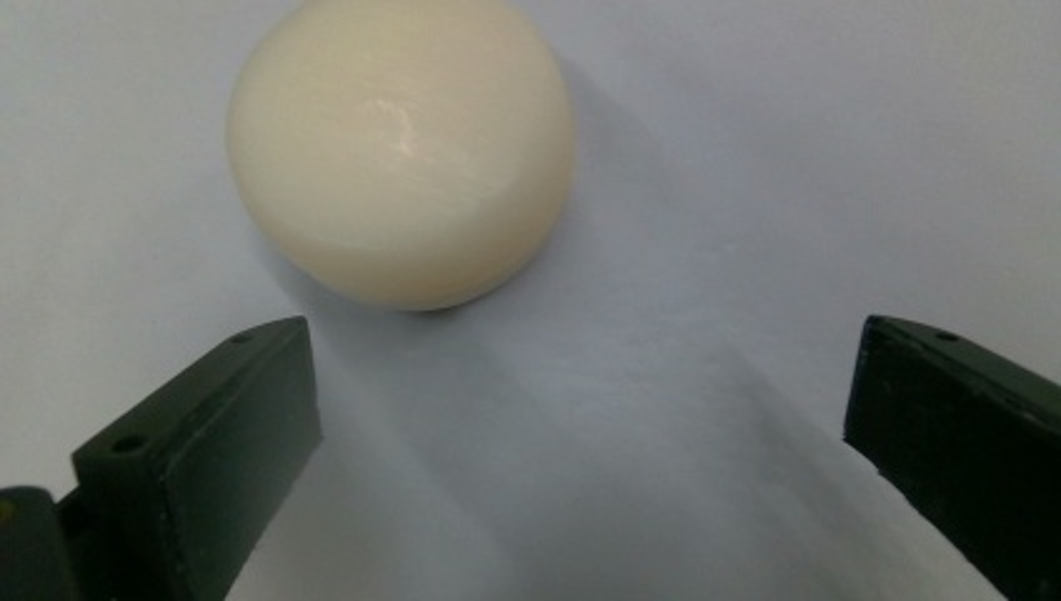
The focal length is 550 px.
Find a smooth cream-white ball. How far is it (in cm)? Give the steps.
Pixel: (404, 126)
Edge pixels: (231, 155), (571, 155)
Apparent size = 571 − 231 = 340 px
Actual size ≈ 6.3 cm
Depth = focal length × actual size ÷ apparent size = 550 × 6.3 ÷ 340 = 10.2 cm
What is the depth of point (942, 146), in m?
0.134
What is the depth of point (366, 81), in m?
0.101
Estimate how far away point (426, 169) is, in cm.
9.6
